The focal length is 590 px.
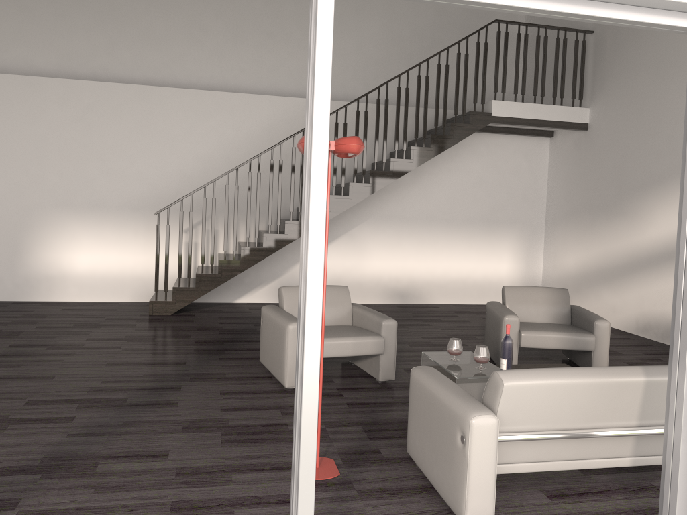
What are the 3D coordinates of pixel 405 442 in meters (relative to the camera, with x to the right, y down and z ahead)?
(0.38, 1.28, 3.65)

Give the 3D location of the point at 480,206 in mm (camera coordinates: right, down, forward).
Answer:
(2144, -443, 9293)

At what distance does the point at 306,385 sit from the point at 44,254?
7208 mm

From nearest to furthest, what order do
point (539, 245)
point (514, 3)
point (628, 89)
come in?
1. point (514, 3)
2. point (628, 89)
3. point (539, 245)

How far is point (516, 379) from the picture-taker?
8.72 ft

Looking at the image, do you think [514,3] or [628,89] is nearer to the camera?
[514,3]

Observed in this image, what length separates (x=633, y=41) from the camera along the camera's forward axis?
763 cm

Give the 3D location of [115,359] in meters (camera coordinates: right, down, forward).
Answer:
(-2.02, 1.11, 5.26)

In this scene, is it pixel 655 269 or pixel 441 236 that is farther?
pixel 441 236

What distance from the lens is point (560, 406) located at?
8.99 feet

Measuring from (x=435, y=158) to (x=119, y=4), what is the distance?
5.32 metres

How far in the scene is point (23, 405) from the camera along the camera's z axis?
402cm

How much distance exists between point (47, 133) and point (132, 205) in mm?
1432

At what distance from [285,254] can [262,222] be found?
58 cm

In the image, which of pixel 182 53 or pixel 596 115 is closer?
pixel 596 115

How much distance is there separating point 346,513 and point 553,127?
6958mm

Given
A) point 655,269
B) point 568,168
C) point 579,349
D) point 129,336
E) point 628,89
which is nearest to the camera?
point 579,349

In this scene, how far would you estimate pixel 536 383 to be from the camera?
2.66 m

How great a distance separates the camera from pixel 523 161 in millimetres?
9409

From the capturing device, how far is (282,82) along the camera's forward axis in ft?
31.3

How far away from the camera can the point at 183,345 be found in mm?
5911

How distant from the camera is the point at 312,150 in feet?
6.30

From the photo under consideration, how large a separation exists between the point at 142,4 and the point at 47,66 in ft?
5.55
